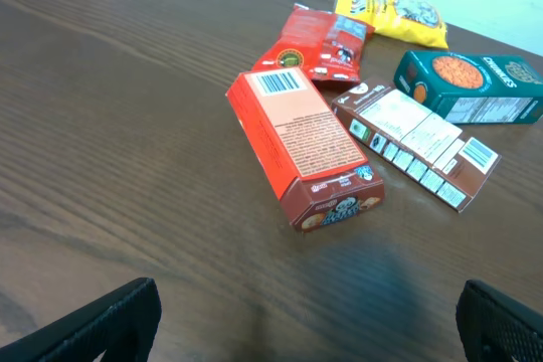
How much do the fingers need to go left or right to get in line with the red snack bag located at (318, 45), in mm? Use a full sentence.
Centering the tool tip on the red snack bag located at (318, 45) calls for a sideways translation of 13 millimeters right.
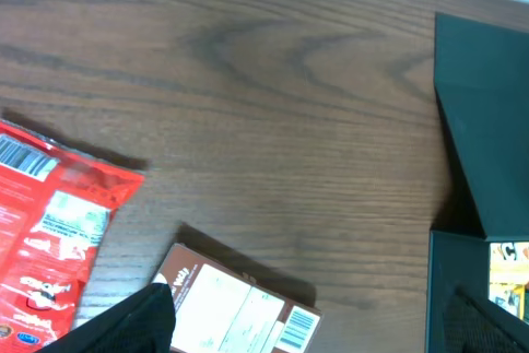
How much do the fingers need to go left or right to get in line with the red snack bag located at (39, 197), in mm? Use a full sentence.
Centering the tool tip on the red snack bag located at (39, 197) calls for a sideways translation of 191 millimeters left.
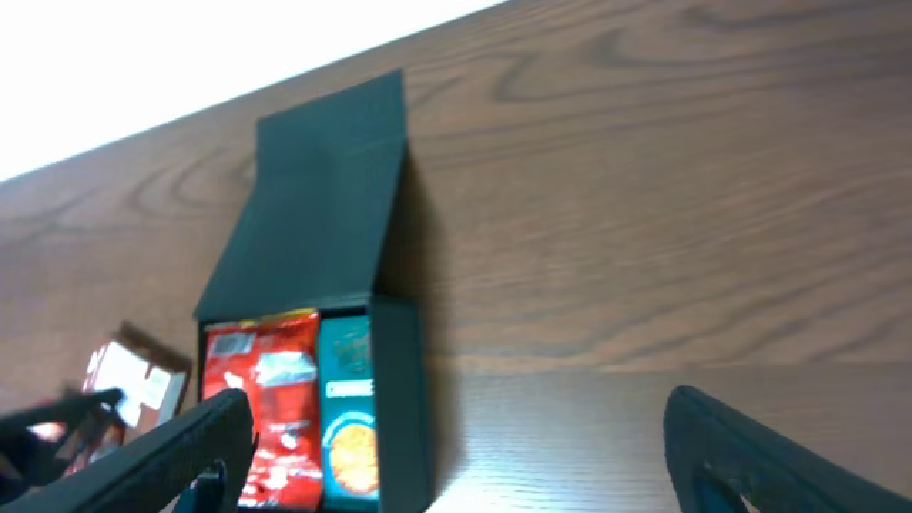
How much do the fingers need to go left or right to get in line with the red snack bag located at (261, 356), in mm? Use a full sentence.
Centering the tool tip on the red snack bag located at (261, 356) calls for a sideways translation of 172 millimeters left.
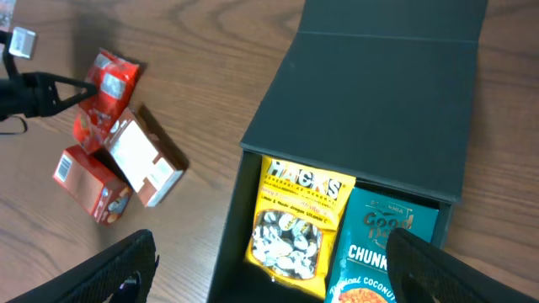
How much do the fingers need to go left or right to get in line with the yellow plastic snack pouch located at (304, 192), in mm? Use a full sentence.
Centering the tool tip on the yellow plastic snack pouch located at (304, 192) calls for a sideways translation of 41 millimeters right.
